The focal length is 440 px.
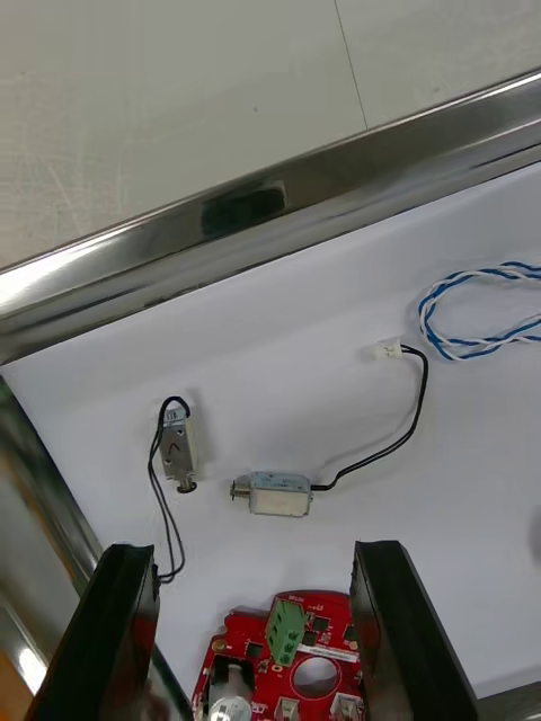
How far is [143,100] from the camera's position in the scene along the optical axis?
0.423 feet

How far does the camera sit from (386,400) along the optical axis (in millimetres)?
154

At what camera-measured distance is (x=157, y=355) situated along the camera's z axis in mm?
147

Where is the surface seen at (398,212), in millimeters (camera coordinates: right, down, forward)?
(43, -43, 137)

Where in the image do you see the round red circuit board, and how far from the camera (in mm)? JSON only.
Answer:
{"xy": [286, 676], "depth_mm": 176}

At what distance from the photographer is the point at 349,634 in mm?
176

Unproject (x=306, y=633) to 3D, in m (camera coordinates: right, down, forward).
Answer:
(0.018, 0.112, 0.173)

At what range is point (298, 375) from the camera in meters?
0.15

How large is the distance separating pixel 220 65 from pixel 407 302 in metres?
0.09

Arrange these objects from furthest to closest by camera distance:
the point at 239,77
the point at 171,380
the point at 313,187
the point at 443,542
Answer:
the point at 443,542 > the point at 171,380 > the point at 239,77 > the point at 313,187

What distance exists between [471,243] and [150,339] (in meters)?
0.11

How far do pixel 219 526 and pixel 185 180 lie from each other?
0.12 meters

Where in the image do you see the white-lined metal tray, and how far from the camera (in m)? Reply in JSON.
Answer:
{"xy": [282, 192], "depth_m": 0.108}

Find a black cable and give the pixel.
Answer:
[398, 445]

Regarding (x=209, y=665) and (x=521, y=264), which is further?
(x=209, y=665)

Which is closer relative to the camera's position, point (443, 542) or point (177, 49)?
point (177, 49)

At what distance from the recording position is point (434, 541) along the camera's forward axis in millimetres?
171

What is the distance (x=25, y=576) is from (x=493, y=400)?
0.558ft

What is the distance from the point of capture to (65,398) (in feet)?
0.49

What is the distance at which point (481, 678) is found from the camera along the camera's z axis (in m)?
0.19
